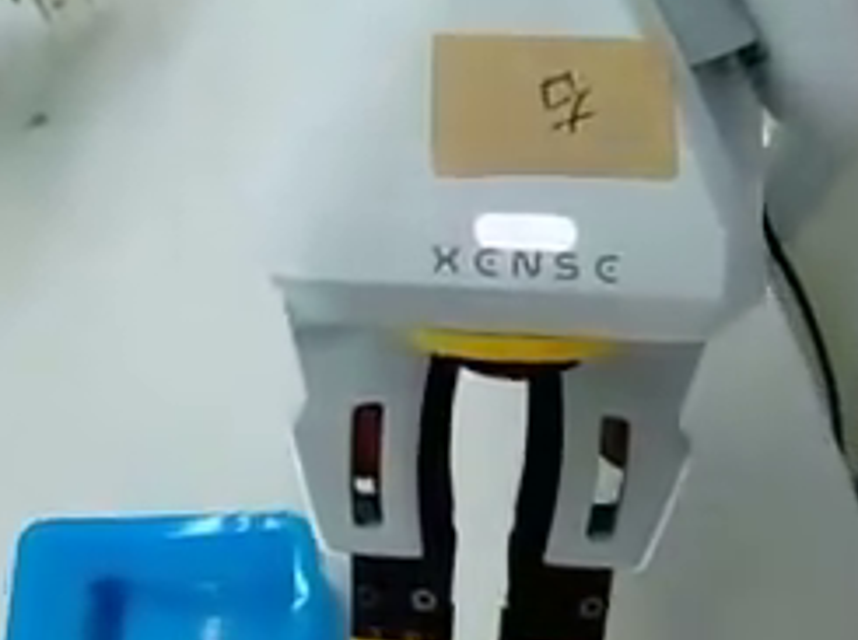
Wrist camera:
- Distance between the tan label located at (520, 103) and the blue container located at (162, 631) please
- around 0.275 meters
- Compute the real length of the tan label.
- around 0.026 meters
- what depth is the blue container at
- around 0.264 meters
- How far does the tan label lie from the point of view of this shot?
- around 0.075 meters
